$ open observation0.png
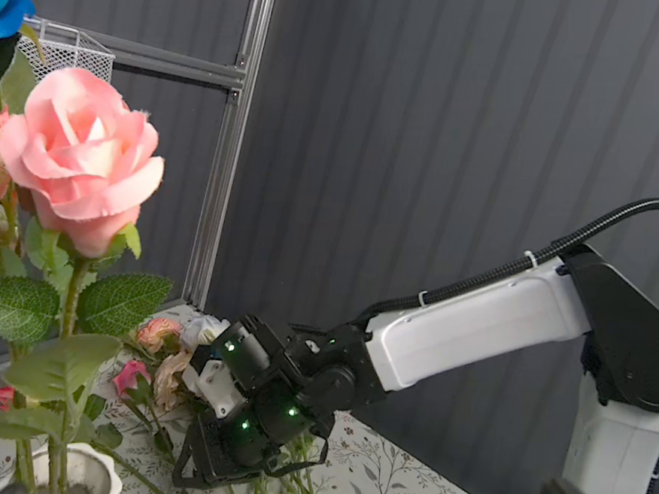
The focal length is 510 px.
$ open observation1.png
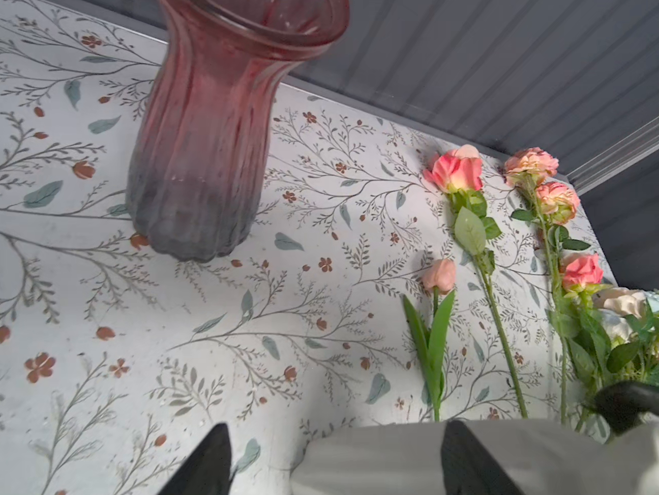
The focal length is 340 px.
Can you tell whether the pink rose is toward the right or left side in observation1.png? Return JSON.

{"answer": "right"}

